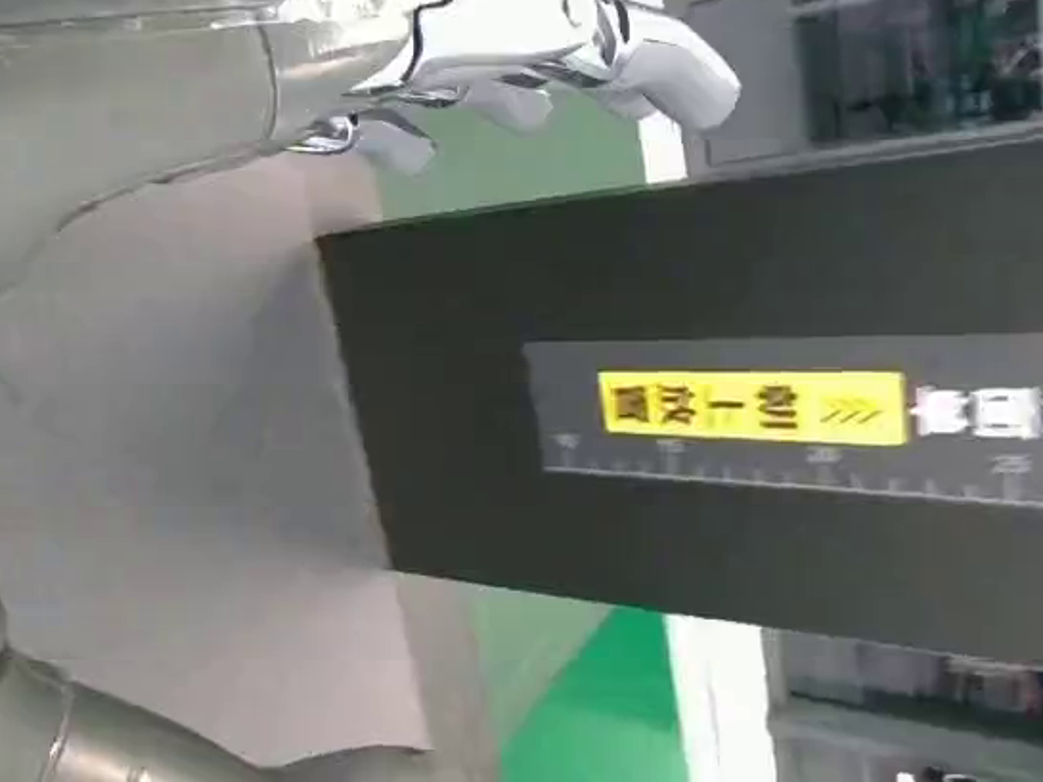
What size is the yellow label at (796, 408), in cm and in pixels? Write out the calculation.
Real size ≈ 9.3 cm
Opposite edges: (601, 408), (904, 408)
Size in the image = 904 − 601 = 303 px
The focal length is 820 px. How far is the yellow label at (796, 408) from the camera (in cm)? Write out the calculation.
Distance from the camera = focal length × real size ÷ size in the image = 820 × 9.3 ÷ 303 = 25.2 cm
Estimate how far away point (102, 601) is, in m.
0.248
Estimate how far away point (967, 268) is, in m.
0.211
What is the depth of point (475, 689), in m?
0.406
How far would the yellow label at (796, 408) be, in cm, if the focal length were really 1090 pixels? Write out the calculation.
Distance from the camera = focal length × real size ÷ size in the image = 1090 × 9.3 ÷ 303 = 33.5 cm
